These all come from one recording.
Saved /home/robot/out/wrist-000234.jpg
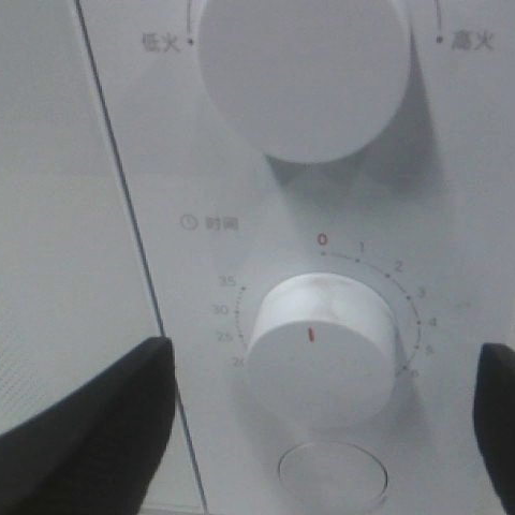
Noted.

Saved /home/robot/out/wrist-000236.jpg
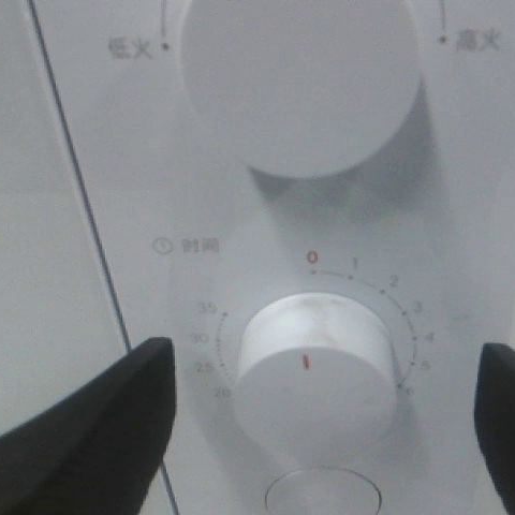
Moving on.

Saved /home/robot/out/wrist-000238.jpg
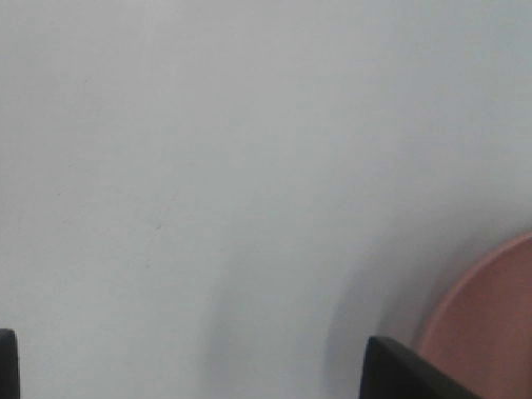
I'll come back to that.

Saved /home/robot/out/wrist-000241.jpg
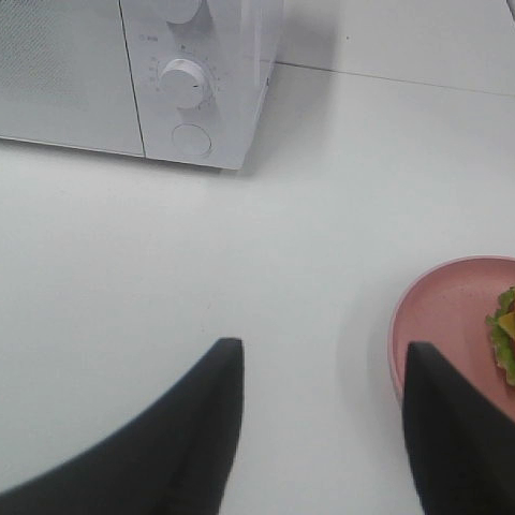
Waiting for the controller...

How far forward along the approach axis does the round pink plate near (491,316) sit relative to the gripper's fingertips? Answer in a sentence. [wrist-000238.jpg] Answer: Measured along the approach axis, the fingertips are short of the round pink plate near (491,316) by 13.2 centimeters.
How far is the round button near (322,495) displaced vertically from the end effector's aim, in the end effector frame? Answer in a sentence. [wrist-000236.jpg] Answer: According to the wrist camera, the round button near (322,495) sits relative to the claw's center line at 5.8 centimeters down.
